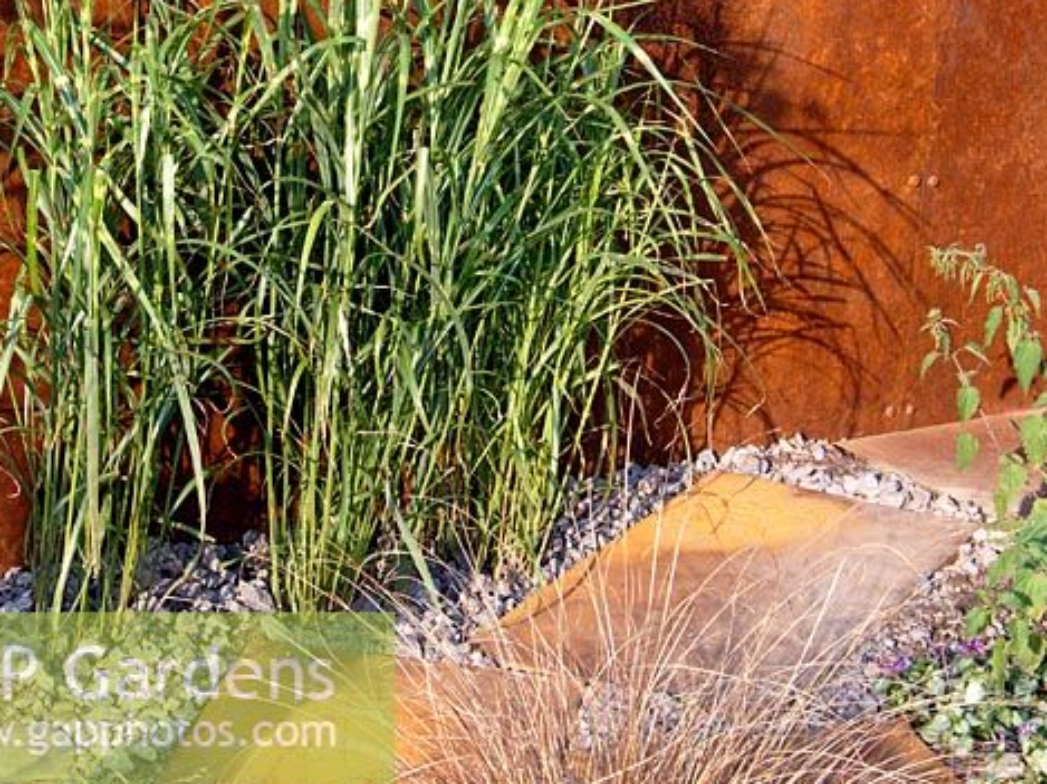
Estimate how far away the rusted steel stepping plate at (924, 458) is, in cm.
407.0
